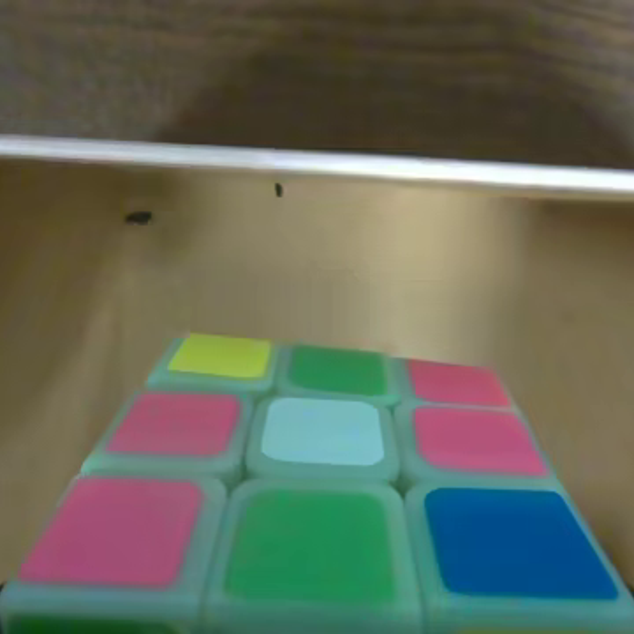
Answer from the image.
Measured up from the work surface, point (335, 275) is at 0.0 centimetres.
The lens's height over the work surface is 19.5 centimetres.
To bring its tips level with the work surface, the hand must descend 11.0 centimetres.
